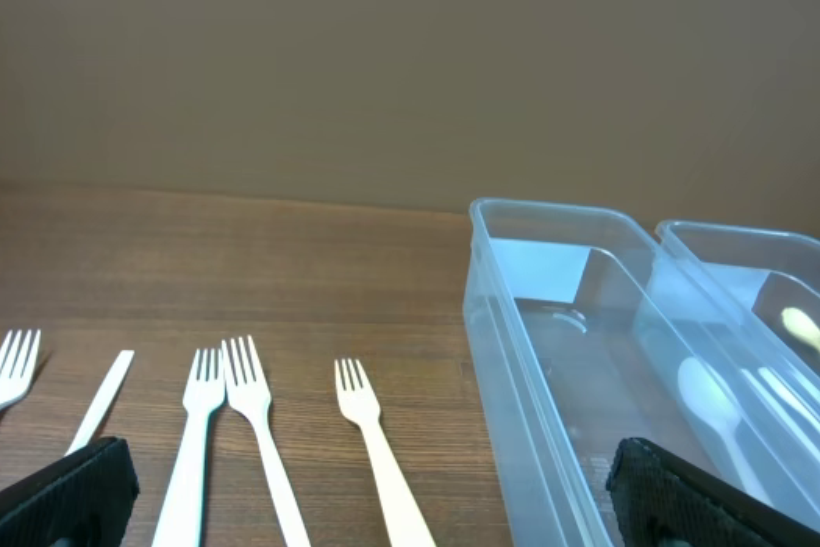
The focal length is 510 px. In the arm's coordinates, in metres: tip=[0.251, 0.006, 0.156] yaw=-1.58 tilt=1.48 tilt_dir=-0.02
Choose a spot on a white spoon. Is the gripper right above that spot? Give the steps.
White spoon: at (708, 400)
Where the gripper would land: below the picture
Offset right in the picture ≈ 0.230 m
Offset up in the picture ≈ 0.176 m
Picture right, in the arm's axes = (cos(yaw), sin(yaw)) = (cos(-1.58), sin(-1.58)) = (-0.009, -1.000)
Picture up, in the arm's axes = (-sin(yaw), cos(yaw)) = (1.000, -0.009)
Move = offset right * picture right + offset up * picture up = 0.230 * (-0.009, -1.000) + 0.176 * (1.000, -0.009) = (0.174, -0.232) m
Target = tip + move = (0.251, 0.006) + (0.174, -0.232) = (0.425, -0.226) m
Distance to move = sqrt(0.174^2 + (-0.232)^2) = 0.290 m
Lined up (within 0.02 m)? 0.290 >= 0.02, so no
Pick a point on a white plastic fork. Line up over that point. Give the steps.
White plastic fork: at (10, 375)
Where the gripper would land: below the picture
Offset right in the picture ≈ -0.229 m
Offset up in the picture ≈ 0.187 m
Picture right, in the arm's axes = (cos(yaw), sin(yaw)) = (cos(-1.58), sin(-1.58)) = (-0.009, -1.000)
Picture up, in the arm's axes = (-sin(yaw), cos(yaw)) = (1.000, -0.009)
Move = offset right * picture right + offset up * picture up = -0.229 * (-0.009, -1.000) + 0.187 * (1.000, -0.009) = (0.189, 0.227) m
Target = tip + move = (0.251, 0.006) + (0.189, 0.227) = (0.440, 0.233) m
Distance to move = sqrt(0.189^2 + 0.227^2) = 0.295 m
Lined up already (within 0.02 m)? 0.295 >= 0.02, so no
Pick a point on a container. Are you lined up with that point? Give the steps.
Container: at (589, 318)
Where the gripper would land: below the picture
Offset right in the picture ≈ 0.202 m
Offset up in the picture ≈ 0.299 m
Picture right, in the arm's axes = (cos(yaw), sin(yaw)) = (cos(-1.58), sin(-1.58)) = (-0.009, -1.000)
Picture up, in the arm's axes = (-sin(yaw), cos(yaw)) = (1.000, -0.009)
Move = offset right * picture right + offset up * picture up = 0.202 * (-0.009, -1.000) + 0.299 * (1.000, -0.009) = (0.297, -0.205) m
Target = tip + move = (0.251, 0.006) + (0.297, -0.205) = (0.548, -0.199) m
Distance to move = sqrt(0.297^2 + (-0.205)^2) = 0.361 m
Lined up (within 0.02 m)? 0.361 >= 0.02, so no
